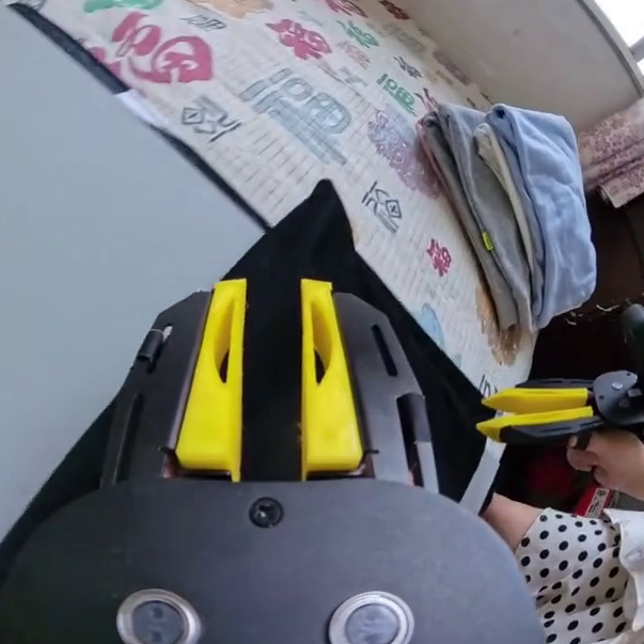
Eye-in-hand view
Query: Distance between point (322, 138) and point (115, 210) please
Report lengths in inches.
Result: I get 6.7 in.
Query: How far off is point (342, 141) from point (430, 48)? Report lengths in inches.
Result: My estimate is 17.0 in.
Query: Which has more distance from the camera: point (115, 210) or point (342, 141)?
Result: That would be point (342, 141).
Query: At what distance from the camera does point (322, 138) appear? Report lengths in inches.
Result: Maybe 8.5 in.
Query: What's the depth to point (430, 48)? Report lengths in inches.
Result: 15.4 in or so.
